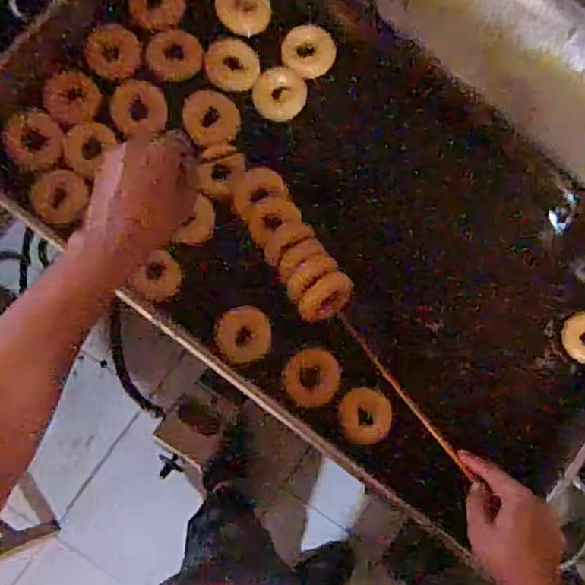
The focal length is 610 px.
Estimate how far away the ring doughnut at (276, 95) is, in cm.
82.9
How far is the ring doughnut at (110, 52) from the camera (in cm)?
78.1
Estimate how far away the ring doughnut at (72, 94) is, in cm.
75.6
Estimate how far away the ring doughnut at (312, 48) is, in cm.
82.0
